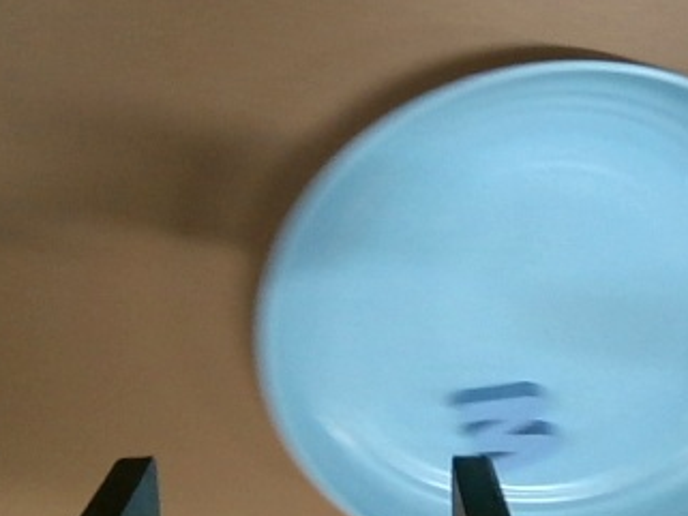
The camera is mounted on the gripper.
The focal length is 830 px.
I'm wondering how far the spot at (279, 174) is from the spot at (429, 200). Measure in mm. Roughly is fine. Leave out the unit.
51

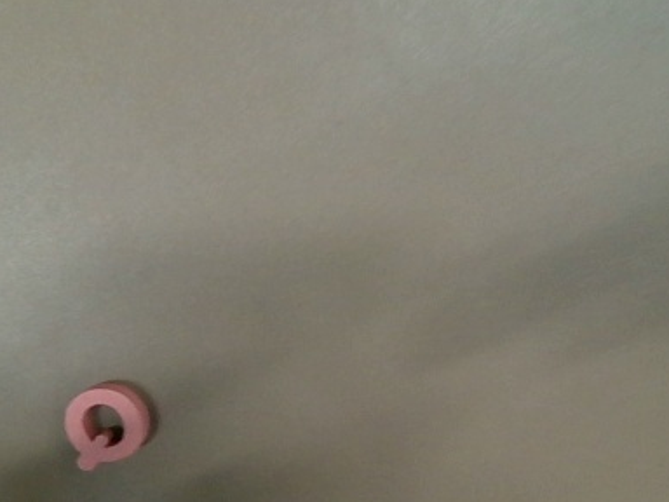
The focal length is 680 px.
I'm wondering how far the spot at (605, 492) is from the spot at (150, 128). Measure in mm. Roughly is fine. Leave out the unit.
228

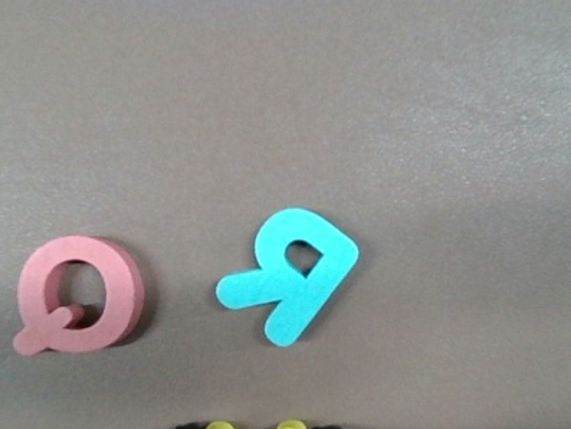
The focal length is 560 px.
I'm wondering how far the spot at (403, 156) is from the spot at (58, 357). Measure in mm. Roughly is fine. Leave out the unit.
112

